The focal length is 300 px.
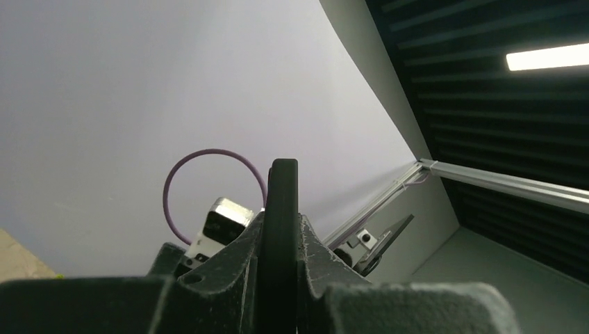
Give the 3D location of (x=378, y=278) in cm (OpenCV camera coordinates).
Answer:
(78.7, 107.3, 293.4)

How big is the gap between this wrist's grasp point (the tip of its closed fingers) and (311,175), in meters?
0.704

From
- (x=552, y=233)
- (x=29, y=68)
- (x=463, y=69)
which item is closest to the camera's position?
(x=29, y=68)

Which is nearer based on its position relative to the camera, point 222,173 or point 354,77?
point 222,173

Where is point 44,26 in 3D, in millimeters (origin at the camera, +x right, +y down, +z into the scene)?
(-509, -285, 592)

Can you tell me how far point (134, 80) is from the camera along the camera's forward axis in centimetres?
66.3

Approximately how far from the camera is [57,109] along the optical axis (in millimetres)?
621

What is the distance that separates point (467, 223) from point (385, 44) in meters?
2.045

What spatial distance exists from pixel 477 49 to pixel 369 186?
1.519m

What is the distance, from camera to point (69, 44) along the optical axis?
0.610 meters

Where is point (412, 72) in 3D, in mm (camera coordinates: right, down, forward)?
(925, -787, 2416)

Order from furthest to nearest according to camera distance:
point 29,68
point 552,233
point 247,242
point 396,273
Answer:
point 396,273, point 552,233, point 29,68, point 247,242

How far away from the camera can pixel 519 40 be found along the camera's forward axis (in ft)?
5.329

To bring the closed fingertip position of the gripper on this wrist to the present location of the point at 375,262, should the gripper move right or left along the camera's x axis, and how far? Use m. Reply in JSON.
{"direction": "right", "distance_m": 0.195}

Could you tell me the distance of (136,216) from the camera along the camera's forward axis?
2.332ft

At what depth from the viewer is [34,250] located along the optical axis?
0.643 meters

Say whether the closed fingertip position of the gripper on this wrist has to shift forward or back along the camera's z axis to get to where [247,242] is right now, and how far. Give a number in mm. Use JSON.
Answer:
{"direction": "back", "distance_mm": 46}

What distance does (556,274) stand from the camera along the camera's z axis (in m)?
2.429

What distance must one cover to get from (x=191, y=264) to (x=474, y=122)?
246.0 centimetres

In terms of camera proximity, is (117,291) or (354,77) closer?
(117,291)

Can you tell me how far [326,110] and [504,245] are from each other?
292.4 cm

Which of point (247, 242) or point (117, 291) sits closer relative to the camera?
point (117, 291)

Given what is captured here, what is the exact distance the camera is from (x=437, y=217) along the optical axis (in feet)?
10.093

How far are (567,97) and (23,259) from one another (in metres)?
2.349

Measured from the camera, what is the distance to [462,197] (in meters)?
2.949

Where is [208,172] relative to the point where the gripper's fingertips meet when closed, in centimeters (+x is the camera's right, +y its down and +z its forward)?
(-22.0, -1.6, 60.5)

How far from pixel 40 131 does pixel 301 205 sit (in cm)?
62.4
